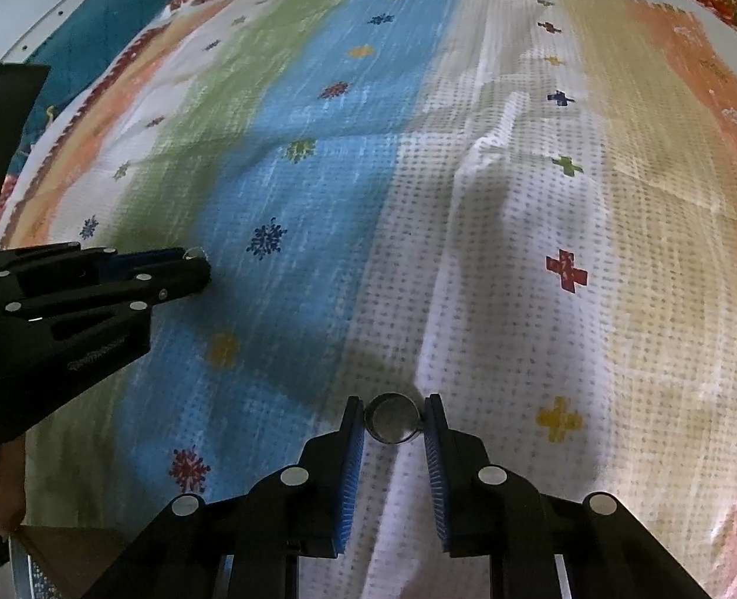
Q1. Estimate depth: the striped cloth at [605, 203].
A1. about 0.134 m

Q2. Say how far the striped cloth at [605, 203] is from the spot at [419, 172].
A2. about 0.089 m

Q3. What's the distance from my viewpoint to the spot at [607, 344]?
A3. about 0.113 m

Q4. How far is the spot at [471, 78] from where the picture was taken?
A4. about 0.186 m

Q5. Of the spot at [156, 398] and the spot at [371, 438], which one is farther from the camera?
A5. the spot at [156, 398]

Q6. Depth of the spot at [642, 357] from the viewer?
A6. about 0.109 m

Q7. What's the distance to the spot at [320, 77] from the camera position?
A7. about 0.221 m

